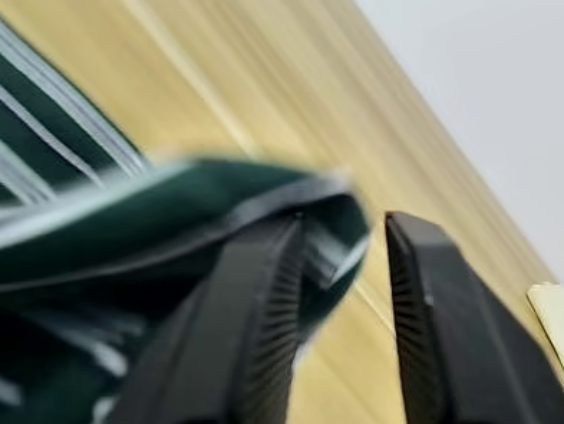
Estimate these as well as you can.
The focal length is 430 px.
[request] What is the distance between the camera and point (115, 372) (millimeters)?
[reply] Estimated at 125 millimeters.
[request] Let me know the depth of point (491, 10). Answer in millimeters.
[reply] Looks like 425 millimeters.
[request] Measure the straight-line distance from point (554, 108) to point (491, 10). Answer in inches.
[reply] That's roughly 5.0 inches.
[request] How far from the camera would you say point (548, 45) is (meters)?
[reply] It's roughly 0.425 meters from the lens.
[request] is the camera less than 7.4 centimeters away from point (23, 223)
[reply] no
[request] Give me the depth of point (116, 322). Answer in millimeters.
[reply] Point (116, 322) sits about 125 millimeters away.
